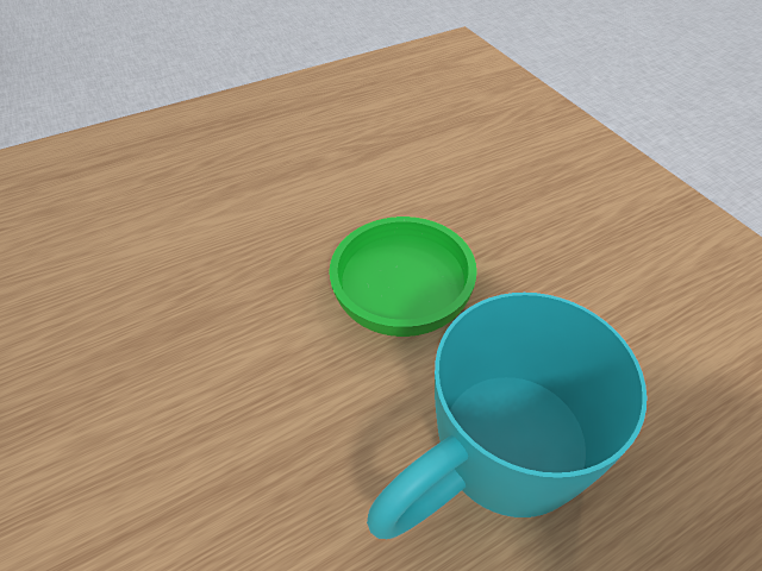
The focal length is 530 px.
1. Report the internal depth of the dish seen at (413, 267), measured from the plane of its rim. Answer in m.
0.01
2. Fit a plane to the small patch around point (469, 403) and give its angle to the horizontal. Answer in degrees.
0
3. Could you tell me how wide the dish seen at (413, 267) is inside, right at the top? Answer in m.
0.07
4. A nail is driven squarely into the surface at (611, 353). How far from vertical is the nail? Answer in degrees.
87
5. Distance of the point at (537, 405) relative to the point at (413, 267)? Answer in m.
0.10
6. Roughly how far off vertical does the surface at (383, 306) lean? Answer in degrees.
90
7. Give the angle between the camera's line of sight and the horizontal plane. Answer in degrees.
50
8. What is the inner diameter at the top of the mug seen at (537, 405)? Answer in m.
0.07
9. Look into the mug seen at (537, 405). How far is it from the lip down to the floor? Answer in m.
0.06
